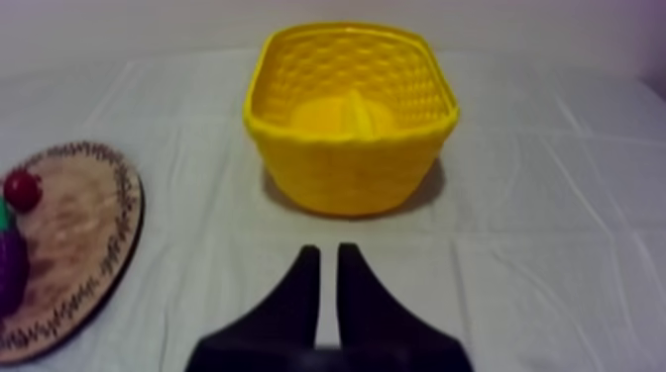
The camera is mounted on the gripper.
The picture puts the board at a depth of 33.3 centimeters.
Width-wise, the yellow basket comes in at 16.7 centimeters.
The yellow basket is at a depth of 47.0 centimeters.
